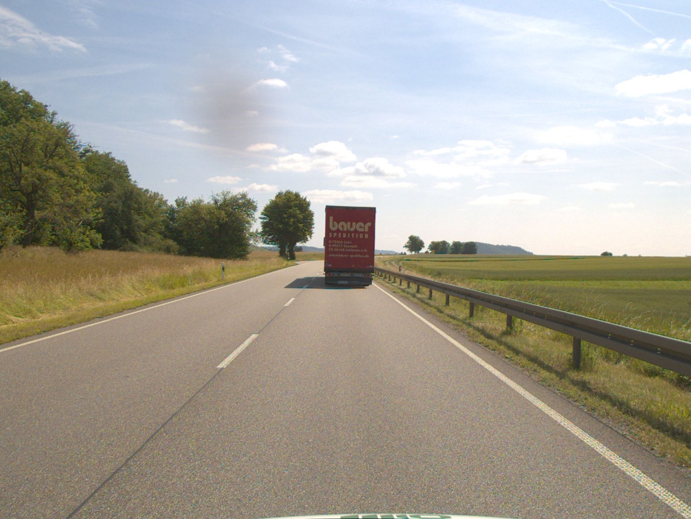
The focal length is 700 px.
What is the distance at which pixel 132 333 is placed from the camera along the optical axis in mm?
13792

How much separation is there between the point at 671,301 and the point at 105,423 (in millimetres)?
47786

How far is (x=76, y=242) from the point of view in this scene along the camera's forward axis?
49.5 m

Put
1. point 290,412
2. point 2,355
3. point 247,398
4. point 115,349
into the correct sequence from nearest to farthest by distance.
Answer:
point 290,412, point 247,398, point 2,355, point 115,349

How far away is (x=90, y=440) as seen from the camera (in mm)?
5833

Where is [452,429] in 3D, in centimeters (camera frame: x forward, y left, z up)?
(629, -97, -146)

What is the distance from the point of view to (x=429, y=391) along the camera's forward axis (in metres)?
8.16

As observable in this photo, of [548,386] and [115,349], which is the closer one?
[548,386]

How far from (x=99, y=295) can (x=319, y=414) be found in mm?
18906

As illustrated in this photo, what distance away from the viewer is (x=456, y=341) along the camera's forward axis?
12.9 m

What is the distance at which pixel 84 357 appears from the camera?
418 inches

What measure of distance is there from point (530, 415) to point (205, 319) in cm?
1109

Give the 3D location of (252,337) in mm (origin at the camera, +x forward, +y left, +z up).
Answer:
(13057, 1724, -1389)

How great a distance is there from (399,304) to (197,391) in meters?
15.5

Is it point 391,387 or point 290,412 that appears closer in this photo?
point 290,412

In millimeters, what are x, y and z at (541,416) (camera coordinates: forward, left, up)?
(6746, -1907, -1451)

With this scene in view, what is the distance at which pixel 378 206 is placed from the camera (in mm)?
34580

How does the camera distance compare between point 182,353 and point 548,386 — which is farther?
point 182,353

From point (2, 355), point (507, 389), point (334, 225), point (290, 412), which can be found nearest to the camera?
point (290, 412)

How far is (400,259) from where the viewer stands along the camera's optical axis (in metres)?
38.1

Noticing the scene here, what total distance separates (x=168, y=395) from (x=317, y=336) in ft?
19.3

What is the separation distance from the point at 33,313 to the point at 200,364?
10.1m

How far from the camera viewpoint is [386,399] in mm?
7552
